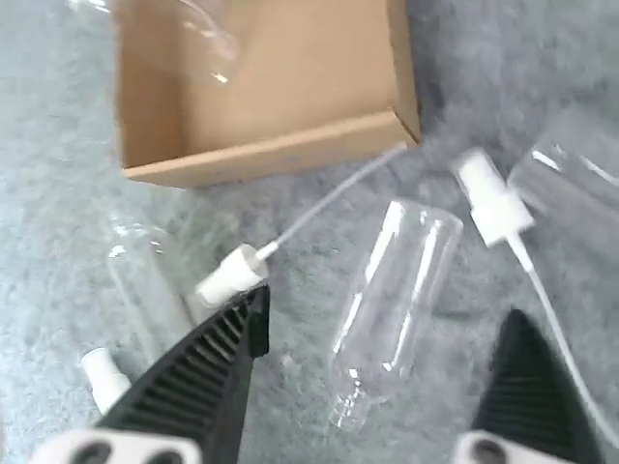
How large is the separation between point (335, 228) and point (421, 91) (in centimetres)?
8.7

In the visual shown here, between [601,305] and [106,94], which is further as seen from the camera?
[106,94]

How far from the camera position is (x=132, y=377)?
0.976ft

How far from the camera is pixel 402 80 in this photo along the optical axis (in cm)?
20.8

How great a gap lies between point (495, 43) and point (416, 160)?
69mm

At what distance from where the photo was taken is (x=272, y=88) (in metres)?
0.269

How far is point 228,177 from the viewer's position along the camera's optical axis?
0.849 ft

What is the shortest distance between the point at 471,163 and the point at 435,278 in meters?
0.060

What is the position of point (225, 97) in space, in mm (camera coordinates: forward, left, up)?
(282, 60, 88)

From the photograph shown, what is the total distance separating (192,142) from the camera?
291 mm

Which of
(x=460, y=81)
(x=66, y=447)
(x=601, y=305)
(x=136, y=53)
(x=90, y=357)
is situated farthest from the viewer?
(x=90, y=357)

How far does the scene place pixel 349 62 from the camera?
24.9cm

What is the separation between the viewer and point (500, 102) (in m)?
0.218

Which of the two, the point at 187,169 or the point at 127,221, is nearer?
the point at 187,169

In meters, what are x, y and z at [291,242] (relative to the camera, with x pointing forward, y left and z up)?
(0.257, 0.016, -0.006)

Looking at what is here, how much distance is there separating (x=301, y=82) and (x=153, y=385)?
21.0 centimetres

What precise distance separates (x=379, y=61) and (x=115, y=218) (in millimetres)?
213

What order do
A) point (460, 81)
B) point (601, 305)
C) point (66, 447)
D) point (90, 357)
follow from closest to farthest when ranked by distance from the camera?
1. point (66, 447)
2. point (601, 305)
3. point (460, 81)
4. point (90, 357)

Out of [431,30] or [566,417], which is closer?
[566,417]

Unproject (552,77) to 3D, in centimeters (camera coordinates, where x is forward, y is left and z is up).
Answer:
(20.9, -11.2, 7.4)

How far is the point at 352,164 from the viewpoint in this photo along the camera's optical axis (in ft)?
0.806

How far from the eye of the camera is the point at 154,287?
0.297m

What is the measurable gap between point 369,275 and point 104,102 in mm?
241
